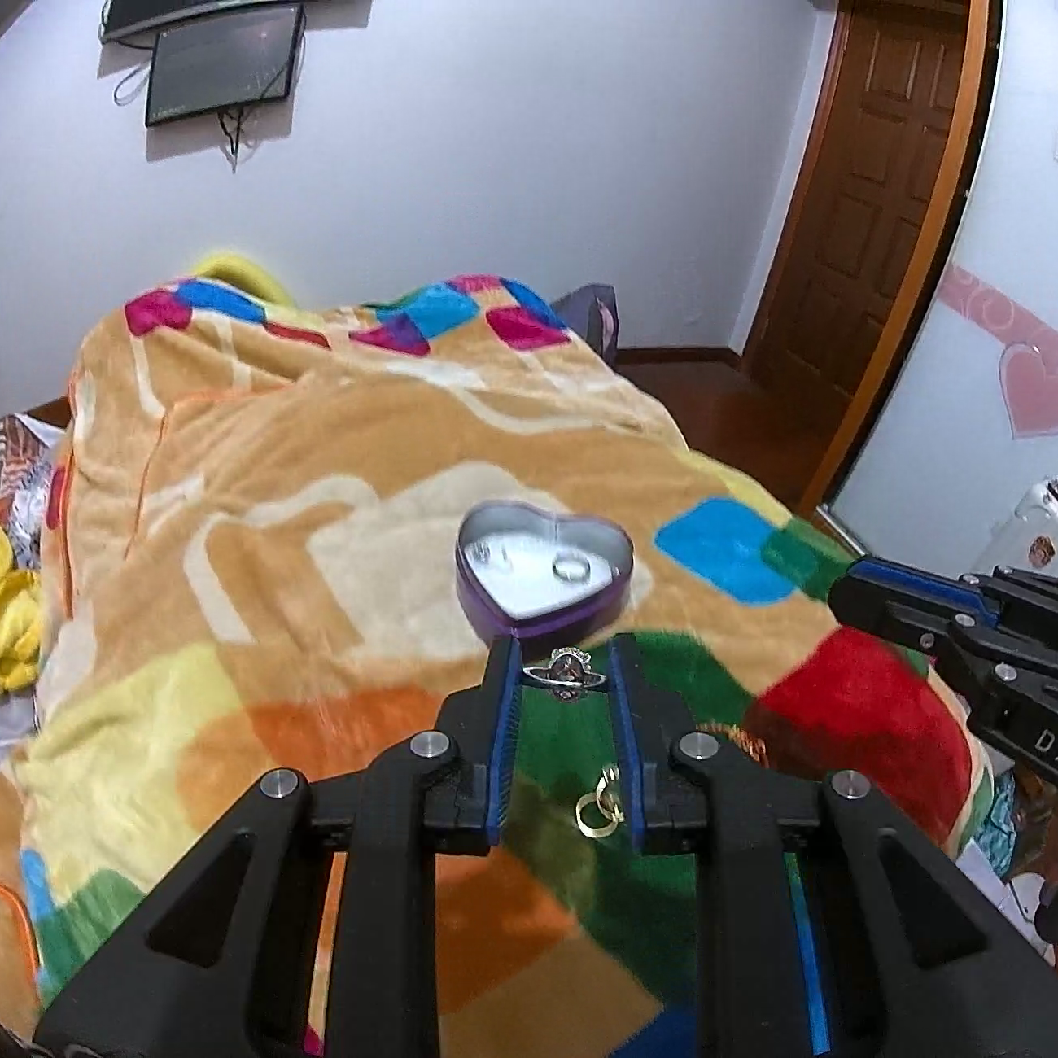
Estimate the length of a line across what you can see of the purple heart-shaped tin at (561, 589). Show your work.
Real span: about 9.4 cm
Opposite edges: (455, 568), (627, 602)
Apparent span = sqrt((627 - 455)^2 + (602 - 568)^2) = 175 px
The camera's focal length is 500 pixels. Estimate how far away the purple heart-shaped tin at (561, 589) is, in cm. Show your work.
Depth = focal length * real span / apparent span = 500 * 9.4 / 175 = 26.9 cm
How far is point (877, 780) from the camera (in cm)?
20.8
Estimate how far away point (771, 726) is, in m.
0.228
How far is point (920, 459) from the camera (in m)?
0.972
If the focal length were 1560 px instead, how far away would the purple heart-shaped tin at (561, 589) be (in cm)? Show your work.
Depth = focal length * real span / apparent span = 1560 * 9.4 / 175 = 83.8 cm
